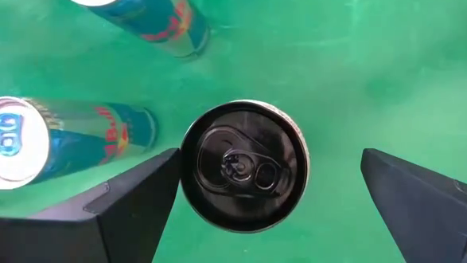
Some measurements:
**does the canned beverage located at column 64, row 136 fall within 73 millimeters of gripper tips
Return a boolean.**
False

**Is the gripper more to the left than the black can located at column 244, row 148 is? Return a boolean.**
False

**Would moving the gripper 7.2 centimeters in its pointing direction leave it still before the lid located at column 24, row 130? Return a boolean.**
False

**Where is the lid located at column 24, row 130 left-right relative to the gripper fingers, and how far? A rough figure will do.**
5 inches left.

